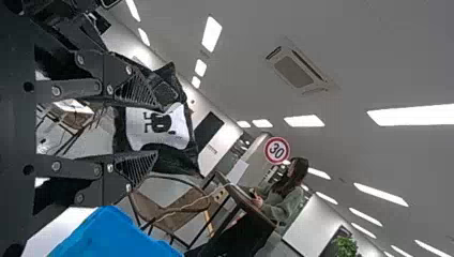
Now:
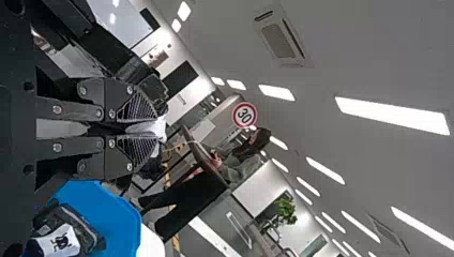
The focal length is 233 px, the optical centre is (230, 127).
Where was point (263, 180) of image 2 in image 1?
[313, 218]
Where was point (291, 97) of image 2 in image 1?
[321, 123]
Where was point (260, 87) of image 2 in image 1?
[286, 120]
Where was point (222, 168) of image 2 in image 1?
[264, 207]
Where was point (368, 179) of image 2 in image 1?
[436, 195]
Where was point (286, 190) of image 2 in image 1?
[341, 225]
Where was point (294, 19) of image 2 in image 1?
[304, 48]
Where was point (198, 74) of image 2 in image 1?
[224, 121]
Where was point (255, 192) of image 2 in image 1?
[307, 233]
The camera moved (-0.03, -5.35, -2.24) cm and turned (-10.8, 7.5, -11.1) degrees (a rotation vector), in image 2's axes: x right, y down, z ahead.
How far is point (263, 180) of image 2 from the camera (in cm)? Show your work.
In image 1: (313, 218)
Lens distortion: small
With the camera's turn undone = (313, 218) rotated by (10.8, -7.5, 11.1) degrees = (263, 178)
Shift in y = 178 - 180 = -2 px, too small to triangulate
Depth ≈ 853.0 cm
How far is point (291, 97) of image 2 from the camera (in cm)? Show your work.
In image 1: (321, 123)
Lens distortion: small
With the camera's turn undone = (321, 123) rotated by (10.8, -7.5, 11.1) degrees = (292, 94)
Shift in y = 94 - 97 = -3 px, too small to triangulate
Depth ≈ 438.4 cm
